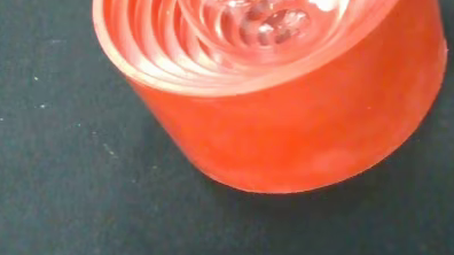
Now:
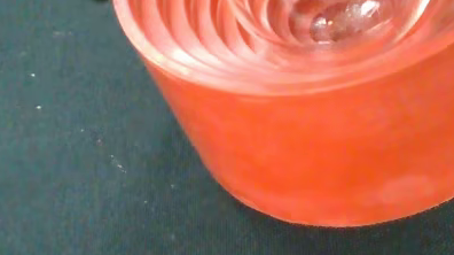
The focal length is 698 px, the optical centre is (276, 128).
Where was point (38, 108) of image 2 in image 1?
[42, 107]
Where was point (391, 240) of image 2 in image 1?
[325, 201]
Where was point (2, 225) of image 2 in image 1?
[20, 205]
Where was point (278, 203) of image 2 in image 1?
[236, 177]
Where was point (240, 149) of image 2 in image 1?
[200, 138]
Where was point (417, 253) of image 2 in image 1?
[345, 210]
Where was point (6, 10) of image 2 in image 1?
[9, 23]
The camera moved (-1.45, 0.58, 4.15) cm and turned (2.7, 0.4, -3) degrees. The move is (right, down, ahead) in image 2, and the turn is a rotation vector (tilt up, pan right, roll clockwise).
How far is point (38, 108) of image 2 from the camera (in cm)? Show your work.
In image 1: (42, 107)
Lens distortion: small
Corrected for the turn = (42, 107) rotated by (-2.7, -0.4, 3) degrees = (37, 128)
Shift in y = 128 − 108 = 20 px
Pixels from centre = 128 − 128 = 0 px
Depth = (focal length × move down − pixels from centre × move ahead) ÷ shift = (698 × 0.58 − 0 × 4.15) ÷ 20 = (404.84 − 0) ÷ 20 = 404.84 ÷ 20 = 20.2 cm
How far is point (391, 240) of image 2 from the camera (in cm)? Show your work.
In image 1: (325, 201)
Lens distortion: small
Corrected for the turn = (325, 201) rotated by (-2.7, -0.4, 3) degrees = (316, 237)
Shift in x = 316 − 391 = -75 px
Pixels from centre = 316 − 276 = 40 px
Depth = (focal length × move right − pixels from centre × move ahead) ÷ shift = (698 × (-1.45) − 40 × 4.15) ÷ (-75) = (-1012.1 − 166) ÷ (-75) = -1178.1 ÷ (-75) = 15.7 cm
